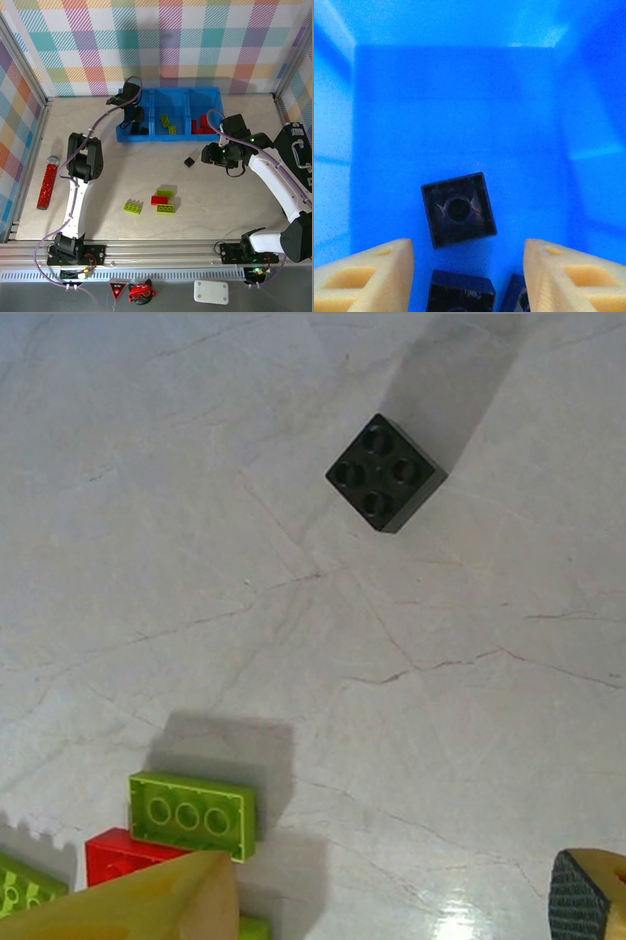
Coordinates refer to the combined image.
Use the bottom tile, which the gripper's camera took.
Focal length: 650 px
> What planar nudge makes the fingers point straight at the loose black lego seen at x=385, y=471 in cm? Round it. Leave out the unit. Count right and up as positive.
(0, 2)
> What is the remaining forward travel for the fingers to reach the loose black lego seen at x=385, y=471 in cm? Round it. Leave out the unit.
18
